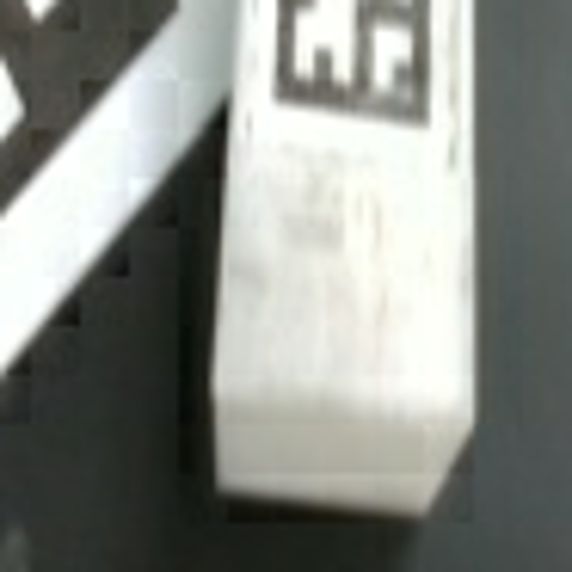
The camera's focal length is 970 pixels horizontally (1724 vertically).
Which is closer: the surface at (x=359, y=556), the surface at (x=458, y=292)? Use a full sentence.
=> Of the surface at (x=359, y=556) and the surface at (x=458, y=292), the camera is closer to the surface at (x=458, y=292).
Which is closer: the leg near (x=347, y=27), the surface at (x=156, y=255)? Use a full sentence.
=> Of the leg near (x=347, y=27) and the surface at (x=156, y=255), the camera is closer to the leg near (x=347, y=27).
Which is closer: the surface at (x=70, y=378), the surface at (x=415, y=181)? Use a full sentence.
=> Of the surface at (x=70, y=378) and the surface at (x=415, y=181), the camera is closer to the surface at (x=415, y=181).
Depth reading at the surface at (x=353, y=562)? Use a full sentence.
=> In this image, the depth of the surface at (x=353, y=562) is roughly 13.9 cm.
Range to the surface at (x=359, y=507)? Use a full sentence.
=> The range from the camera to the surface at (x=359, y=507) is 14.0 cm.
